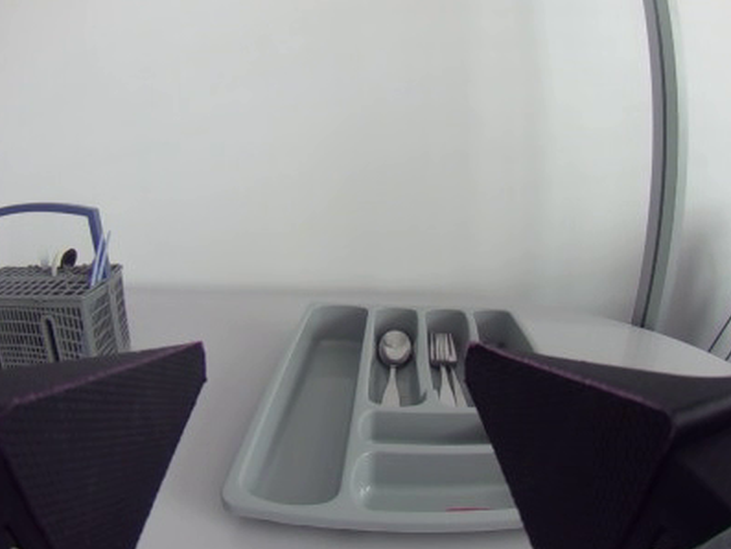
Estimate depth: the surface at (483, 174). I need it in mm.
In camera coordinates, the surface at (483, 174) has a depth of 784 millimeters.

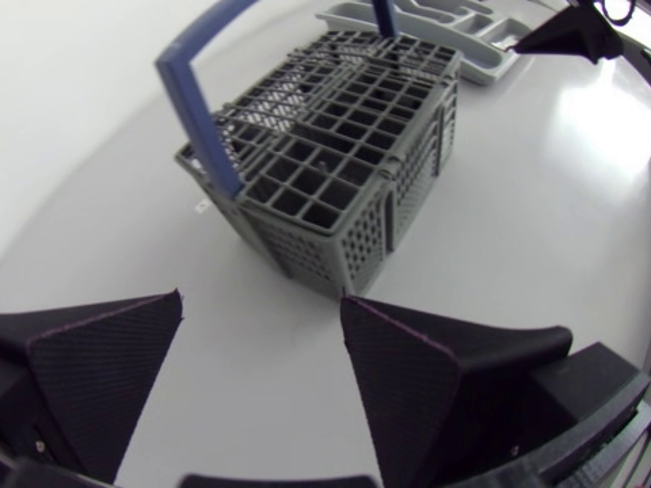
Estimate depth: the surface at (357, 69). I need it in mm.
In camera coordinates, the surface at (357, 69) has a depth of 216 millimeters.

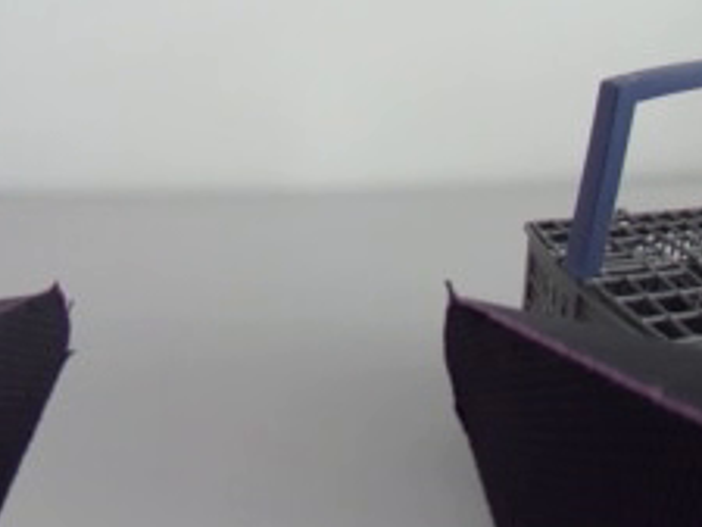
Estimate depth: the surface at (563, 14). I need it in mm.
In camera coordinates, the surface at (563, 14) has a depth of 774 millimeters.

